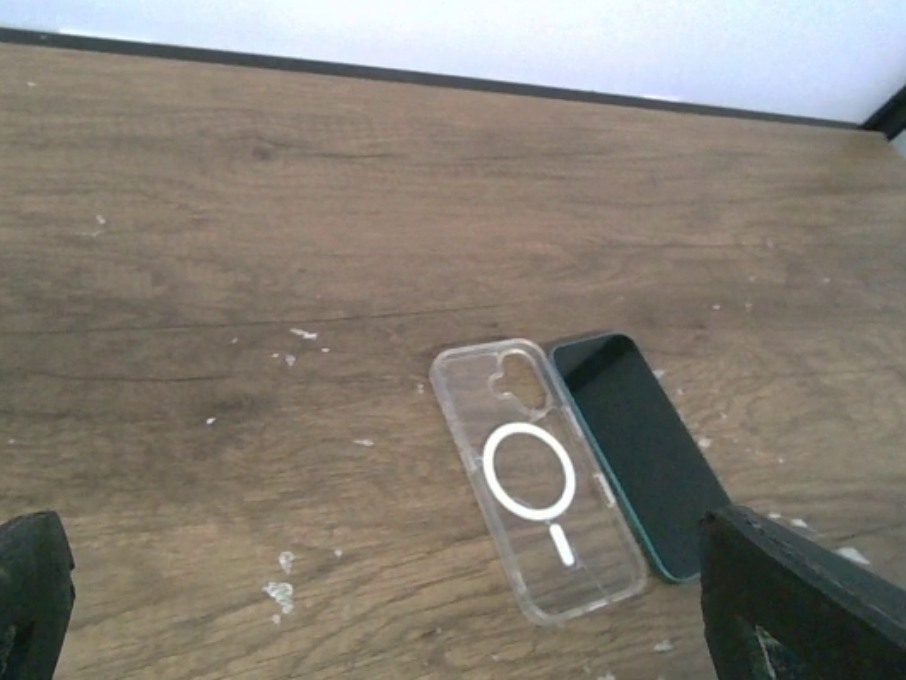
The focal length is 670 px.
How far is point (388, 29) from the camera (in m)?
0.551
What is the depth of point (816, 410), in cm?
46.6
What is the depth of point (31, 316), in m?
0.338
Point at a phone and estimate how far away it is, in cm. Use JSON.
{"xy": [665, 484], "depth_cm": 38.2}
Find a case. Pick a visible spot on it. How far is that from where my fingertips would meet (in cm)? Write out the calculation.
Where the fingertips would meet: at (382, 550), depth ≈ 9.5 cm
Case: at (563, 539), depth ≈ 35.1 cm
Ahead = object depth - fingertip depth = 35.1 - 9.5 = 25.6 cm
Right of the fingertips ≈ 9.7 cm
Down from the fingertips ≈ 8.8 cm
Distance = sqrt(ahead^2 + right^2 + down^2) = sqrt(25.6^2 + 9.7^2 + 8.8^2) = 28.8 cm
